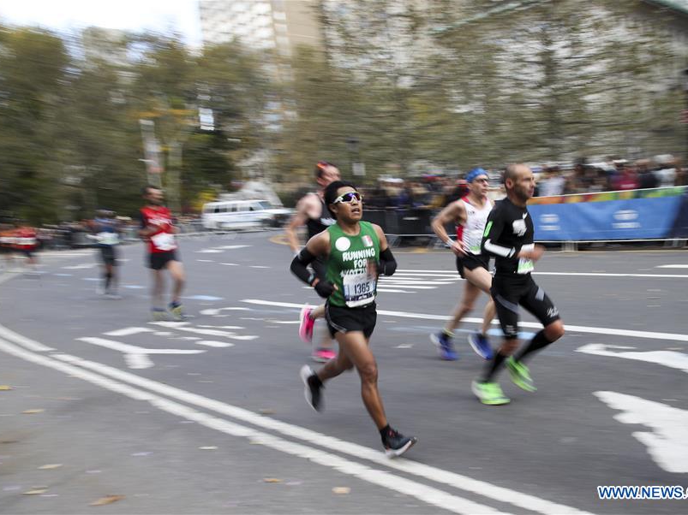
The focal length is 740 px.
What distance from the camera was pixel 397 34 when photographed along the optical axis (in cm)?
2427

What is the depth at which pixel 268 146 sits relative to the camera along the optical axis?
4871cm

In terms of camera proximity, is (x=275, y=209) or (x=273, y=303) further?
(x=275, y=209)

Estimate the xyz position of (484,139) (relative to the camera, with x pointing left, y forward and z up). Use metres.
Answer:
(-4.34, 22.81, 3.67)

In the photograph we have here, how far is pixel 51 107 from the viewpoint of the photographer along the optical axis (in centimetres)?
5124

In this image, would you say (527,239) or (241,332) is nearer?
(527,239)

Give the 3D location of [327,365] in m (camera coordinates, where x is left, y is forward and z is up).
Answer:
(0.12, 5.29, -0.78)

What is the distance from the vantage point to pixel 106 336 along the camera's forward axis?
9911 millimetres

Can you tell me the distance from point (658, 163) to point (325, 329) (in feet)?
38.2

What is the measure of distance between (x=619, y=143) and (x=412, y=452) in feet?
65.8

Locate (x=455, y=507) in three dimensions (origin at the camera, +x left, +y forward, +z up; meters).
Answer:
(-0.58, 3.82, -1.30)

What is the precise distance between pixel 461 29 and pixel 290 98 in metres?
8.65

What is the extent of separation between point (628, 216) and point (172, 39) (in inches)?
1983

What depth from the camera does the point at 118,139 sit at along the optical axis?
53.2m

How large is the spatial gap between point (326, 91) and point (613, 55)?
9047mm

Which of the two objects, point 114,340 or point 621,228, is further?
point 621,228

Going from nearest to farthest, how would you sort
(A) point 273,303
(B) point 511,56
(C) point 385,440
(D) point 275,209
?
(C) point 385,440 < (A) point 273,303 < (B) point 511,56 < (D) point 275,209

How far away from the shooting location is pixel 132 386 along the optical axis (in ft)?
22.6

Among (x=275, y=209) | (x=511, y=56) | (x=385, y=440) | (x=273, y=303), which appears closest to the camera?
(x=385, y=440)

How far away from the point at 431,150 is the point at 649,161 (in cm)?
783

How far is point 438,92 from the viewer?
2353cm

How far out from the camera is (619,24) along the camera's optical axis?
21.5 m

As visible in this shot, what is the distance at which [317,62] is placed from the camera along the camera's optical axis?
1005 inches
